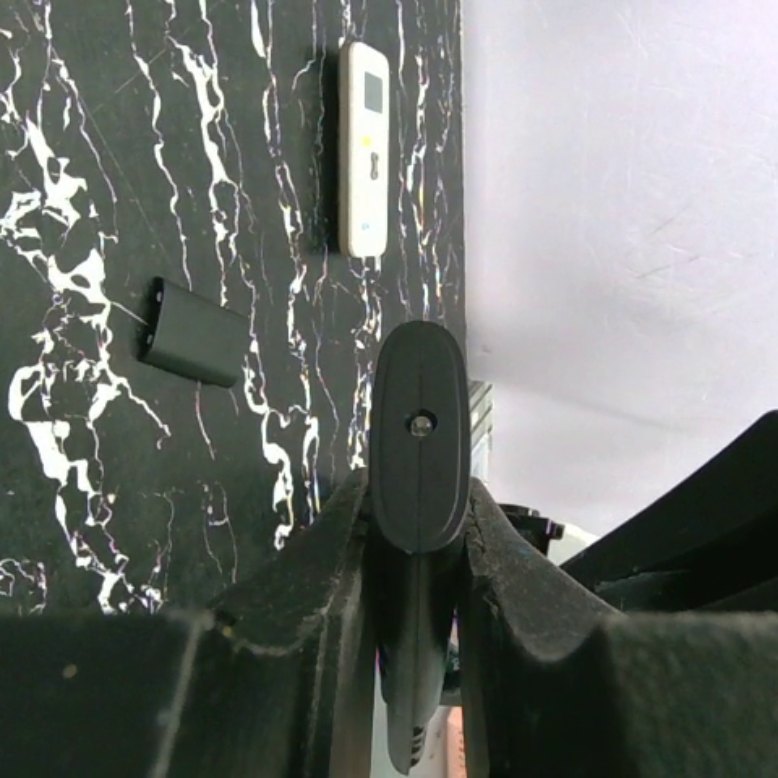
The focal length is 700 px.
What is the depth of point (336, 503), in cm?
12.0
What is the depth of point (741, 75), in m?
0.645
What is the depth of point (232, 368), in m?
0.365
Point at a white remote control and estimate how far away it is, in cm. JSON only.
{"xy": [362, 60], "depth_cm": 43.8}
